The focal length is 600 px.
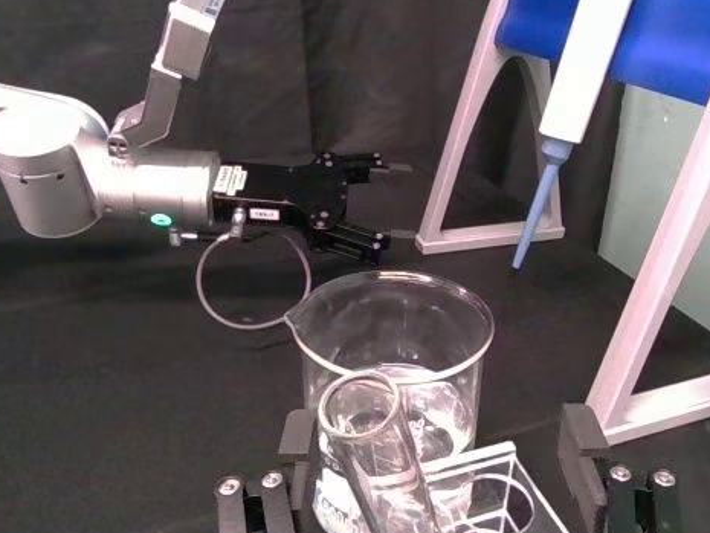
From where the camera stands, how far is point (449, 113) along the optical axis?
3.036ft

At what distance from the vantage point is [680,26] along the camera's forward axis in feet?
1.075

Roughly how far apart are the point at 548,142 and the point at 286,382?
0.807ft

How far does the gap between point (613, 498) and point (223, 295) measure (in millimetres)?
438

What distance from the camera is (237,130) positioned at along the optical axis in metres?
0.854

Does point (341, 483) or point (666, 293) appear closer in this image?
point (341, 483)

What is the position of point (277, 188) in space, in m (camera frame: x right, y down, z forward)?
(-0.056, -0.057, 0.444)

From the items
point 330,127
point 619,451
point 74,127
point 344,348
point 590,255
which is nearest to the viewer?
point 344,348

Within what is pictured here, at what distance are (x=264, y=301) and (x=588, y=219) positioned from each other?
2.198 ft

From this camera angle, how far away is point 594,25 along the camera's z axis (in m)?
0.359

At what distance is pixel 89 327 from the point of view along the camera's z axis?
0.491m

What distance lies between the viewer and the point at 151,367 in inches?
17.60

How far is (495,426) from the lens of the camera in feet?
1.326

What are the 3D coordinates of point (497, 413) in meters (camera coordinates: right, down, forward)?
(0.098, 0.101, 0.414)

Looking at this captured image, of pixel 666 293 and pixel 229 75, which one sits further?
pixel 229 75

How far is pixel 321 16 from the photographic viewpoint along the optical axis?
2.674 ft

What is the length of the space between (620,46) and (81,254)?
0.513m

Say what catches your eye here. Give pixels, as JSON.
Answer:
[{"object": "tube", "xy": [373, 458]}]
